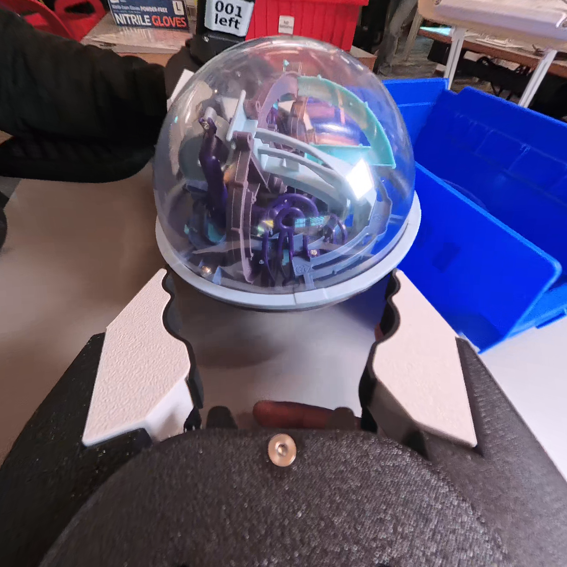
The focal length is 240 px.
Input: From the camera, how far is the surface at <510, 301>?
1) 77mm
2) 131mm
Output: 2) 131mm
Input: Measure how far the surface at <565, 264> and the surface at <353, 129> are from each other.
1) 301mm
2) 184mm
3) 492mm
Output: 1) 301mm
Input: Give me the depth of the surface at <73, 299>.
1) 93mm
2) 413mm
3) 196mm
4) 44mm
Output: 3) 196mm
